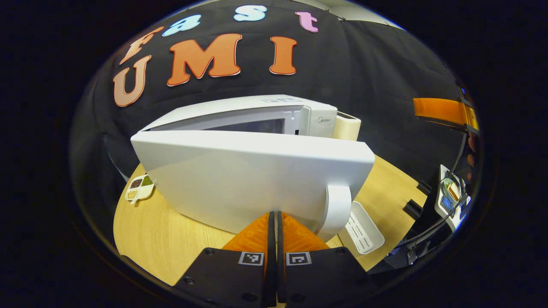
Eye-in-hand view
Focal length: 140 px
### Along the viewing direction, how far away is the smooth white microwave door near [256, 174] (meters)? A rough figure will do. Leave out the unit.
0.12

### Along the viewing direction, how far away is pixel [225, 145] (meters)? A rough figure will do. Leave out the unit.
0.11

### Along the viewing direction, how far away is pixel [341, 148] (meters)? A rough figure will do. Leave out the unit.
0.10

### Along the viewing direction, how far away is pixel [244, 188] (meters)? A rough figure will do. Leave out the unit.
0.13

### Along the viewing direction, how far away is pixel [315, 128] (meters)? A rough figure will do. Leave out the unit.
0.27

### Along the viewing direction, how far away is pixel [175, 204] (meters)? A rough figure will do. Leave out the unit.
0.21

